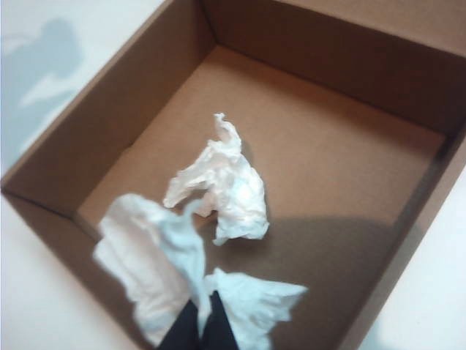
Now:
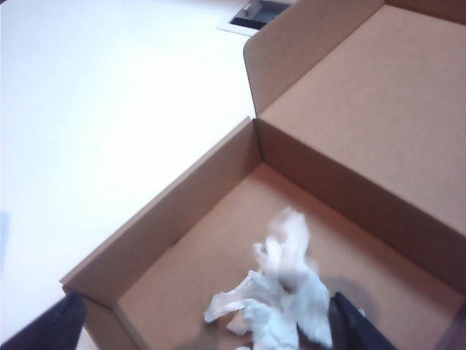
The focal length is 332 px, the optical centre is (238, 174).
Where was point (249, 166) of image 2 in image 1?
[202, 49]
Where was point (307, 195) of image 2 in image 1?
[268, 70]
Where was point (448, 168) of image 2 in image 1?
out of view
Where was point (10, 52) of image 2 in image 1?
out of view
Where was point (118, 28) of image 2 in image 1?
out of view
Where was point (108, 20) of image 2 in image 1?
out of view
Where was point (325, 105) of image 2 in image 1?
out of view
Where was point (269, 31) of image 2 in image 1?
out of view
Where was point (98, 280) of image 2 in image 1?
[45, 184]
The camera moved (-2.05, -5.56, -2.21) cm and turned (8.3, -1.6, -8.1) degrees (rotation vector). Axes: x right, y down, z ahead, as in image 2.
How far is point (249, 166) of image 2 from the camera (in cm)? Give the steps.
Match in image 1: (202, 49)
Lens distortion: small
With the camera's turn undone = (202, 49) rotated by (-8.3, 1.6, 8.1) degrees = (227, 99)
Shift in y = 99 - 166 = -67 px
Pixels from centre = 99 - 174 = -75 px
Depth = (focal length * move down - pixels from centre * move ahead) / shift = (332 * (-5.56) - (-75) * (-2.21)) / (-67) = (-1845.92 - 165.75) / (-67) = -2011.67 / (-67) = 30.0 cm
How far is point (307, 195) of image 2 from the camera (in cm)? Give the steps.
Match in image 1: (268, 70)
Lens distortion: small
With the camera's turn undone = (268, 70) rotated by (-8.3, 1.6, 8.1) degrees = (287, 126)
Shift in y = 126 - 195 = -69 px
Pixels from centre = 126 - 174 = -48 px
Depth = (focal length * move down - pixels from centre * move ahead) / shift = (332 * (-5.56) - (-48) * (-2.21)) / (-69) = (-1845.92 - 106.08) / (-69) = -1952 / (-69) = 28.3 cm
